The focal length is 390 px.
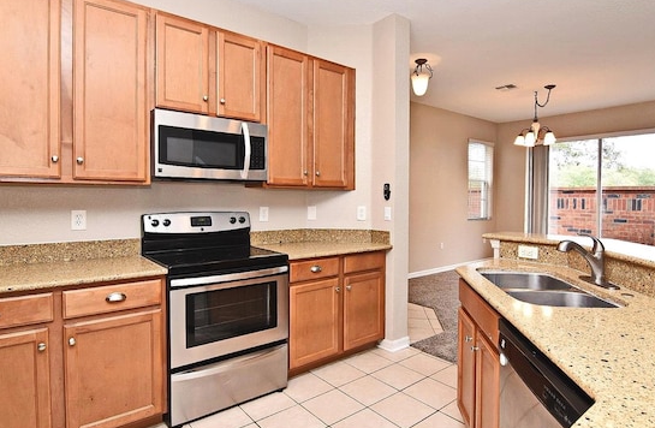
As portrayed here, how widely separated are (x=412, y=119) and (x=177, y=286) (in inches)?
181

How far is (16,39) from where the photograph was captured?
1969 mm

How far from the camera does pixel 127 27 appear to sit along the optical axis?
2.28 metres

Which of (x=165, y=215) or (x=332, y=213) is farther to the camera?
(x=332, y=213)

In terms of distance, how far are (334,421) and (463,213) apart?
17.3 feet

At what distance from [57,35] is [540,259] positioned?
3.01 meters

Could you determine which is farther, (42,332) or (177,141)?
(177,141)

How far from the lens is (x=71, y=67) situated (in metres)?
2.11

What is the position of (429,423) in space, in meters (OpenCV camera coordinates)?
(0.57, 1.17, 2.15)

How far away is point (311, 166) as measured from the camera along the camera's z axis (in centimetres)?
308

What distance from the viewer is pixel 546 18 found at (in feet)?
10.5

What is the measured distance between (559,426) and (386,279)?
2256mm

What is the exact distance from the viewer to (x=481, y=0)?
2921 millimetres

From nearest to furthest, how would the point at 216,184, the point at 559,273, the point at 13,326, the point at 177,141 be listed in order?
the point at 13,326, the point at 559,273, the point at 177,141, the point at 216,184

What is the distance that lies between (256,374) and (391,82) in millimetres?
2399

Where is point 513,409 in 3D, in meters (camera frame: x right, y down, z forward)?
(0.62, 0.65, 1.27)

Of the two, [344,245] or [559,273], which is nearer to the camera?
[559,273]

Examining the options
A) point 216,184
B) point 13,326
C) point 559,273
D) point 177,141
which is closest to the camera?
point 13,326

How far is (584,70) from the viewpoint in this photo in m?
4.42

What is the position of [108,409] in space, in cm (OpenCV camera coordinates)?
(-110, 98, 197)

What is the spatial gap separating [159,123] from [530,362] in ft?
7.38

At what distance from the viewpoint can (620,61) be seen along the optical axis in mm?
4152

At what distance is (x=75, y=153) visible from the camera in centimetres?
214
